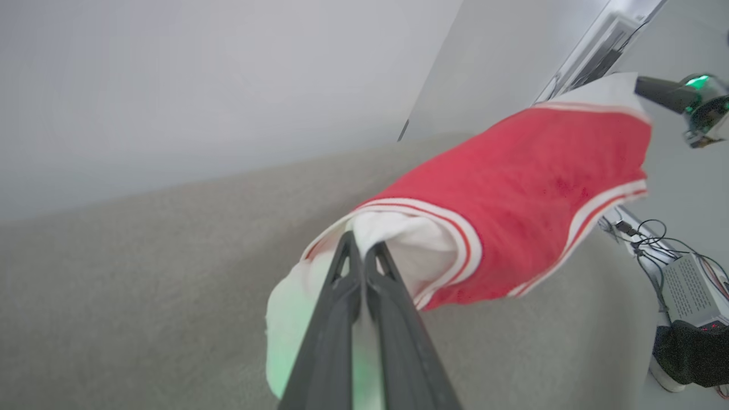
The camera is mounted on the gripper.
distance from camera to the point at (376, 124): 65 centimeters
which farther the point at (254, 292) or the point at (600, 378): the point at (600, 378)
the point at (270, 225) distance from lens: 35 centimeters
